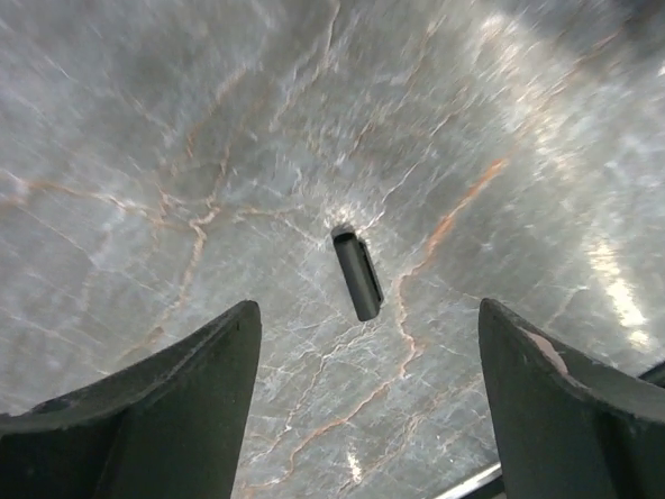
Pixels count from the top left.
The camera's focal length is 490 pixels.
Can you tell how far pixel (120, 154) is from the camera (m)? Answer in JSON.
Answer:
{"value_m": 0.197}
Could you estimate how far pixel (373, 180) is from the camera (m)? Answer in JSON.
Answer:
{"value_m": 0.209}
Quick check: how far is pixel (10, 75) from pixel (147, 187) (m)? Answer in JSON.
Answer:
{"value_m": 0.058}
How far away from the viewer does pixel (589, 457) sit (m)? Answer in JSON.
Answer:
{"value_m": 0.070}
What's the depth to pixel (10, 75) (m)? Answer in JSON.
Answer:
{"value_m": 0.183}
